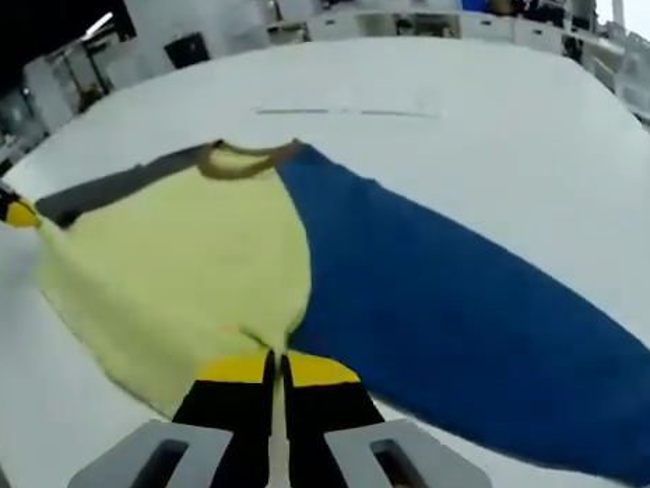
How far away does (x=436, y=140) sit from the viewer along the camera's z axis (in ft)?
0.954

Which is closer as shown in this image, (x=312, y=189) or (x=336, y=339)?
(x=336, y=339)

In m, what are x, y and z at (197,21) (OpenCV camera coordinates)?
(-1.095, -2.052, 1.976)

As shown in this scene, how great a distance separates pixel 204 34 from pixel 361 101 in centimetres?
266.8

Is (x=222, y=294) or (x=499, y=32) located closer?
(x=222, y=294)

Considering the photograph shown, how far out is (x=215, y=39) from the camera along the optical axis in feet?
7.104

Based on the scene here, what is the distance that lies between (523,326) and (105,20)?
20.891 feet

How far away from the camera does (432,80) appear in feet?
1.390

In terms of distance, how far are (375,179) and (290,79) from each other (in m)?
0.406

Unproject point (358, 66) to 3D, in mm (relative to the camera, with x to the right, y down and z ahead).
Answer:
(81, -356, 525)

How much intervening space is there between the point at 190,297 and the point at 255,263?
0.170 ft

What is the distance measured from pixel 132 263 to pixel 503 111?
473 millimetres

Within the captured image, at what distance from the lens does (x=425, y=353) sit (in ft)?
0.481

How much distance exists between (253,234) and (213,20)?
2928mm

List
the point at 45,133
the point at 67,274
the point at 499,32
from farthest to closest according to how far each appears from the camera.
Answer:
the point at 45,133 → the point at 499,32 → the point at 67,274

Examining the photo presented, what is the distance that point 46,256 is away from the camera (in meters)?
0.240

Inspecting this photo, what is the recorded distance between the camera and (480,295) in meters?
0.163

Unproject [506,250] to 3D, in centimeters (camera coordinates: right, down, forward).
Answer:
(12.9, 0.7, 18.1)

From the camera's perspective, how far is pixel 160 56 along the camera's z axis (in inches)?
92.52

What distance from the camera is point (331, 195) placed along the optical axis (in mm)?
248

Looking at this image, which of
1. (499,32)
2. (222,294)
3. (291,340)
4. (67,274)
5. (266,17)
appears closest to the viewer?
(291,340)

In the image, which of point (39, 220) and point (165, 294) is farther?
point (39, 220)

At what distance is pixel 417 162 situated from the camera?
26.9 cm
